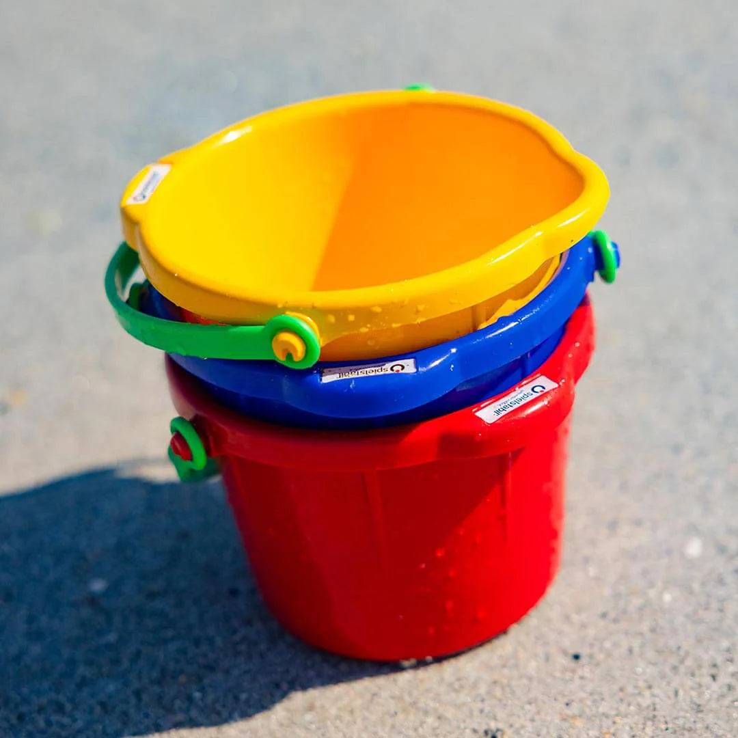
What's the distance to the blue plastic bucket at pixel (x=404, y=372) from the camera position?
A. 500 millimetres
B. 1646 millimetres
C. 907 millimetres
A

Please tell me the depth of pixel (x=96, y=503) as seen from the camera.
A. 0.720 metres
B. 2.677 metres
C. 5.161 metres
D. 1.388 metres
A

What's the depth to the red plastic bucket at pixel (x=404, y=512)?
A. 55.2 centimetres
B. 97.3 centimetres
A

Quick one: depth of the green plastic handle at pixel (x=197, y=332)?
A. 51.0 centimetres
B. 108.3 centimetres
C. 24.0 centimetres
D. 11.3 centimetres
A

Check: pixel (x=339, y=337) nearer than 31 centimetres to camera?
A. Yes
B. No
B

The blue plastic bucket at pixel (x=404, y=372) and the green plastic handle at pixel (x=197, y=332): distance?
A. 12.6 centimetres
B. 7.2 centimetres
B

